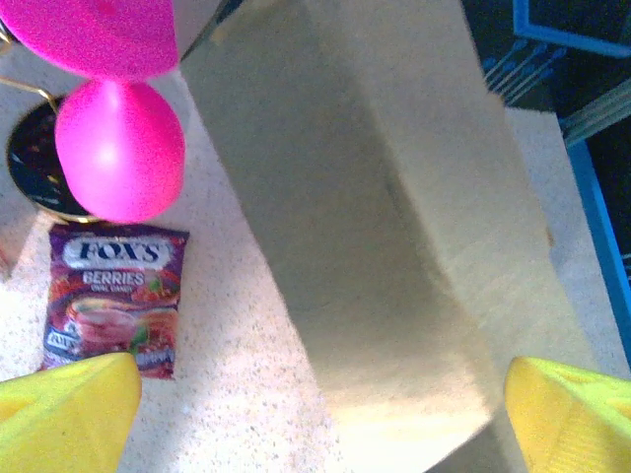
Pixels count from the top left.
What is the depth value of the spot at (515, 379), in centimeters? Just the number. 8.8
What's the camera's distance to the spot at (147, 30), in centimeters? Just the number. 15.8
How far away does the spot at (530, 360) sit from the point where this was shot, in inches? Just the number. 3.3
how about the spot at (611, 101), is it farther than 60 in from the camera No.
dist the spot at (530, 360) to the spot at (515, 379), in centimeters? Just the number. 0.8
